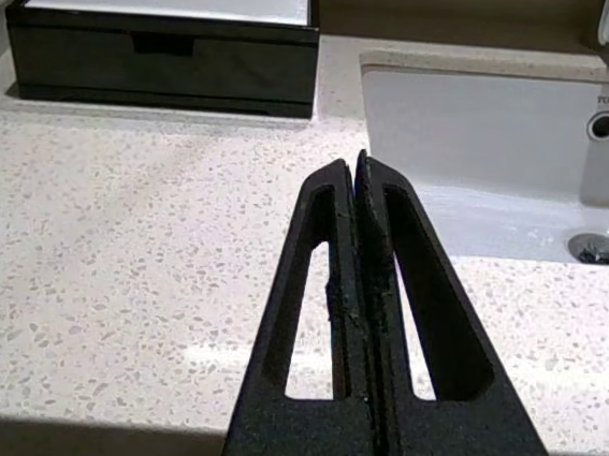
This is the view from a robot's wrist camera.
camera-to-spot at pixel (319,444) distance (centimeters):
8.0
the spot at pixel (154,185) distance from lens (centimeters):
42.8
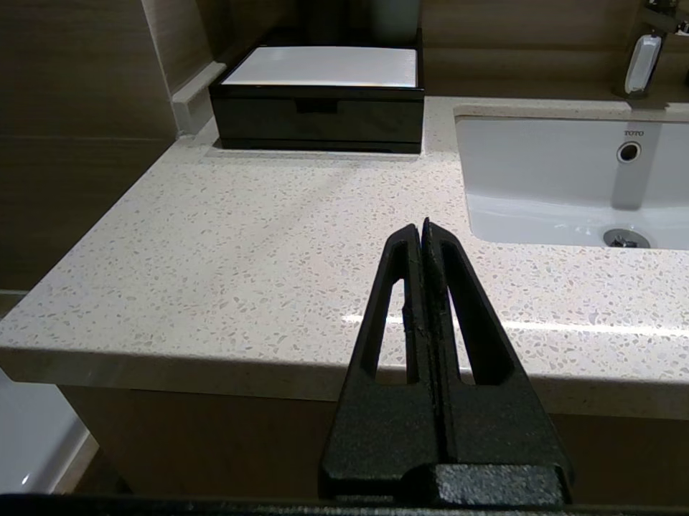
camera-to-spot at pixel (654,84) distance (centimeters):
62.1
the spot at pixel (541,259) distance from lens (centimeters):
34.5
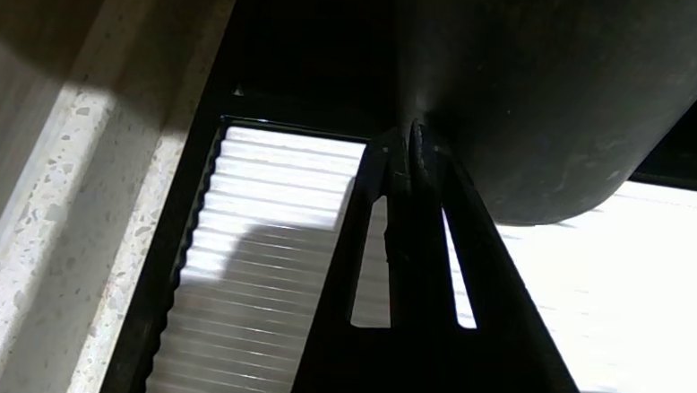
camera-to-spot at pixel (527,234) distance (centimeters):
14.2
the spot at pixel (679,283) distance from lens (centimeters):
13.6
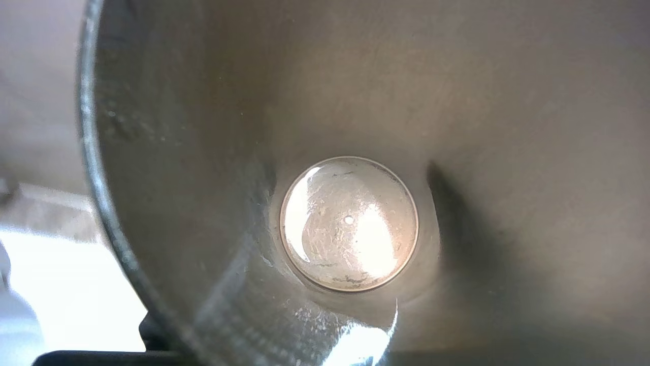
camera-to-spot at pixel (53,272) distance (centimeters):
48.4
the spot at pixel (32,248) distance from lens (centimeters):
50.3
